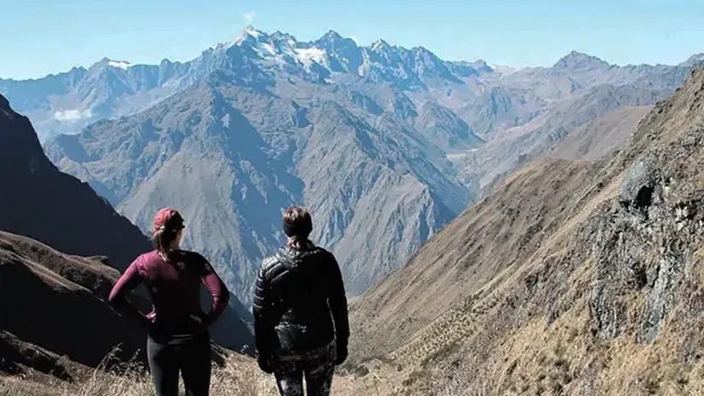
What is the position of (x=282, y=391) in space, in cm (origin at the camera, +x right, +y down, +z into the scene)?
(-85, 235, 832)

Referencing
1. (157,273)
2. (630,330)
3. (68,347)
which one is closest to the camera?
(157,273)

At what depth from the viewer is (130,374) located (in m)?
10.5

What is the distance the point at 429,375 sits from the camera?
40.0m

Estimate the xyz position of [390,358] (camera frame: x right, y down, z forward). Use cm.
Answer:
(387, 1597, 6788)

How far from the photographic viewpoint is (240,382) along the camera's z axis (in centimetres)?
930

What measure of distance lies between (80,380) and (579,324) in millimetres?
18342

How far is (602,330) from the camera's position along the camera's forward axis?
18859 mm

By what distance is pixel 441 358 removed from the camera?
48.0m

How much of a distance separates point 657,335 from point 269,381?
33.3 ft

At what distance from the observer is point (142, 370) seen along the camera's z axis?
11.2m

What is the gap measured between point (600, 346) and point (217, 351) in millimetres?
41931

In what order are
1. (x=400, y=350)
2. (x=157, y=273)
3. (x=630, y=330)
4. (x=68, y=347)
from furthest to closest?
(x=400, y=350) → (x=68, y=347) → (x=630, y=330) → (x=157, y=273)

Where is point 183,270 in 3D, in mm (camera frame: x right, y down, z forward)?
(-1959, 843, 7926)

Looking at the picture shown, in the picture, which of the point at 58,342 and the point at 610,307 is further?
the point at 58,342

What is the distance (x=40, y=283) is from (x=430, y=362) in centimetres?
2870

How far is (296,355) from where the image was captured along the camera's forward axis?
8109 mm

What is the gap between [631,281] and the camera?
1866 cm

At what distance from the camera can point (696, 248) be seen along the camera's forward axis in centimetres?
1617

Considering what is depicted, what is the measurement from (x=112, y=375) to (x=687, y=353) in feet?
37.2

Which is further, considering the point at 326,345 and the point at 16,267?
the point at 16,267

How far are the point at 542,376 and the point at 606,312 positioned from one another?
2.91 metres

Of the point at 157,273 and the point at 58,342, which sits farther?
the point at 58,342
